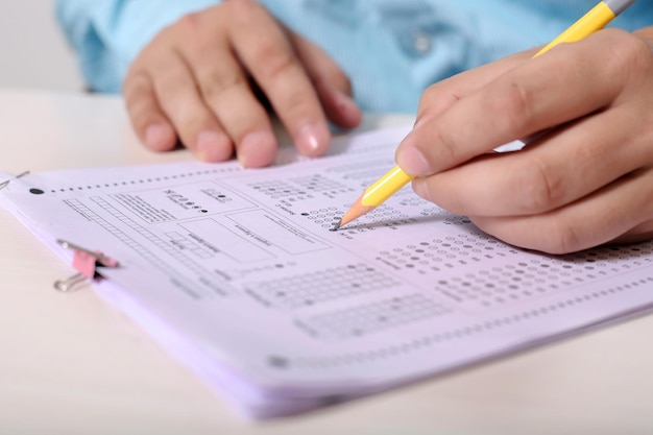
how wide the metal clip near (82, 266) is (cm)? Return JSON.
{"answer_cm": 1.9}
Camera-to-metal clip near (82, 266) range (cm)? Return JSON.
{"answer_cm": 45.5}
